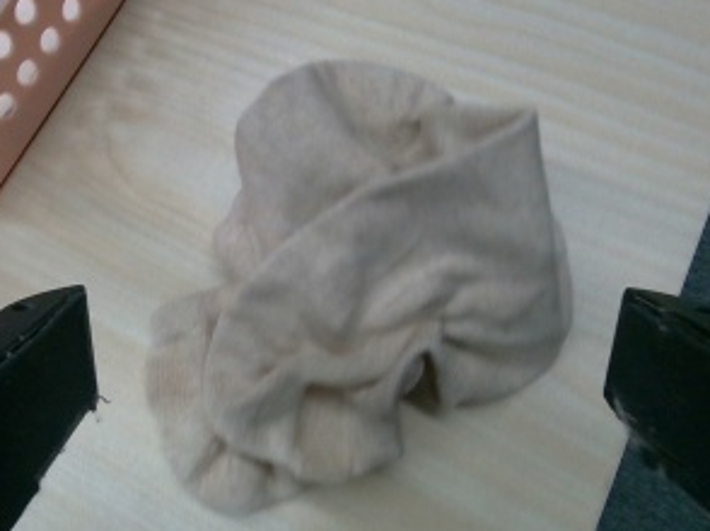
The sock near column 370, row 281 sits 6.4in from the camera.
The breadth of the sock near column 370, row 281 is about 5.4in.
